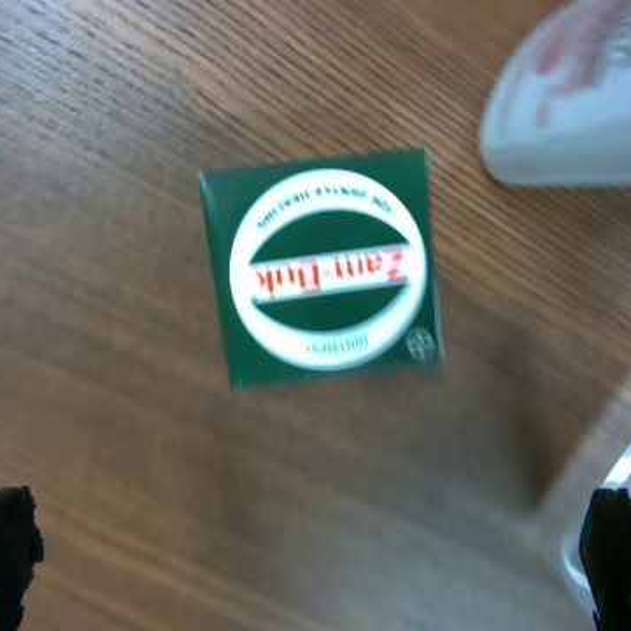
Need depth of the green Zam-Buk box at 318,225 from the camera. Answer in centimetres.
About 16 centimetres
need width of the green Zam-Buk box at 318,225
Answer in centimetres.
About 6 centimetres
